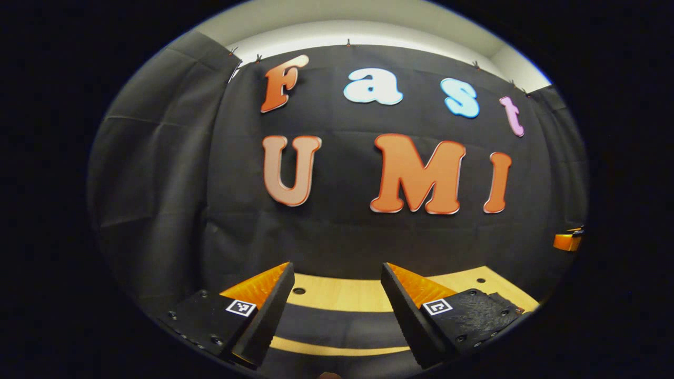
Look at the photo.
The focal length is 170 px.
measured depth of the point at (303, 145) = 0.60 m
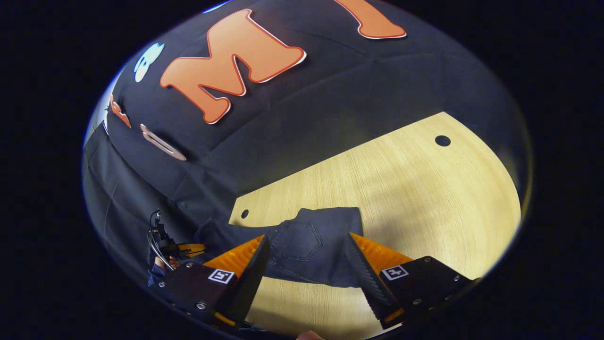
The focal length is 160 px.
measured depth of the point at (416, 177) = 0.32 m
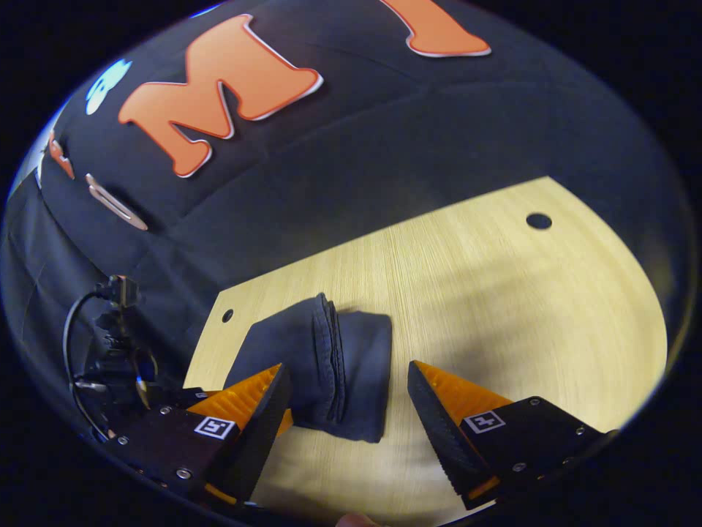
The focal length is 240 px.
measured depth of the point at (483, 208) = 0.45 m
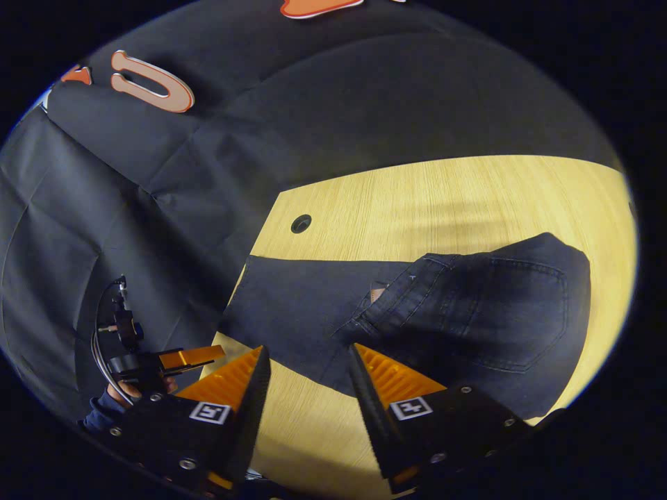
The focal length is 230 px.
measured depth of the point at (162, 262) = 0.68 m
